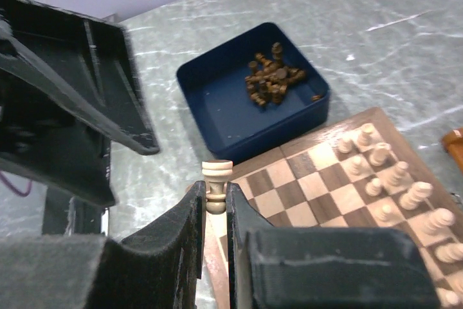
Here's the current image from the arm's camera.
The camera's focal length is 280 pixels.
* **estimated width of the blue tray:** 20.0 centimeters
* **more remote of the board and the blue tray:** The blue tray
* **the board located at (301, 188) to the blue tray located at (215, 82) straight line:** 25.3 centimeters
